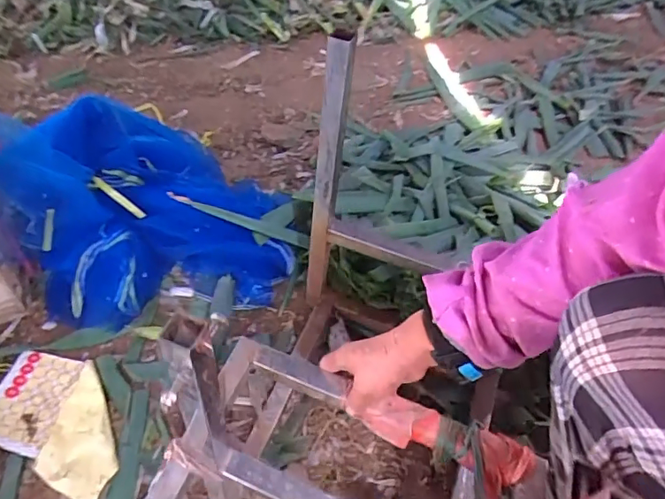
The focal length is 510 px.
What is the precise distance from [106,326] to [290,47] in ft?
4.34

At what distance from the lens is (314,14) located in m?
1.88

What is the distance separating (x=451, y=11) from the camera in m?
1.86

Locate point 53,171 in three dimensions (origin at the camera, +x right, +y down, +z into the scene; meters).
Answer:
(-0.504, -0.141, 0.879)

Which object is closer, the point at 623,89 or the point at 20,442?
the point at 20,442

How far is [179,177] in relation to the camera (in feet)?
3.25

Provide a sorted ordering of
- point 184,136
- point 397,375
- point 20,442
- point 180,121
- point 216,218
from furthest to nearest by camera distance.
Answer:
point 180,121 → point 184,136 → point 216,218 → point 20,442 → point 397,375

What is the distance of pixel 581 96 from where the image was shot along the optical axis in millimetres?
1405

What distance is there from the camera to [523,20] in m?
1.81

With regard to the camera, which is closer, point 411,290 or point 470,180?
point 411,290

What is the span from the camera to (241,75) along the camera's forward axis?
1633mm

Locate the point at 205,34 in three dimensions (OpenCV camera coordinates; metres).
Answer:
(-0.475, -0.805, 1.853)

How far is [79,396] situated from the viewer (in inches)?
29.92

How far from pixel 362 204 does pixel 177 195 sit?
35.0 cm

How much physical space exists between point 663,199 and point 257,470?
40.7 centimetres

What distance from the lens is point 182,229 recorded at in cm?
90.4

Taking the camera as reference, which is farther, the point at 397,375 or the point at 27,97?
the point at 27,97

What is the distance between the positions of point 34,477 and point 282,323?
432 millimetres

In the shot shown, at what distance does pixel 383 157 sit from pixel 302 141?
0.24 m

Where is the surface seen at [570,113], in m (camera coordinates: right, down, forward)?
(0.600, -0.344, 1.330)

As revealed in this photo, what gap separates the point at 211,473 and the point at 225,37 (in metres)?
1.68

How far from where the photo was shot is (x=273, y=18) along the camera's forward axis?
1899 mm

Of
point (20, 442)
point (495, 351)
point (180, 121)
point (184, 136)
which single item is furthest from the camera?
point (180, 121)
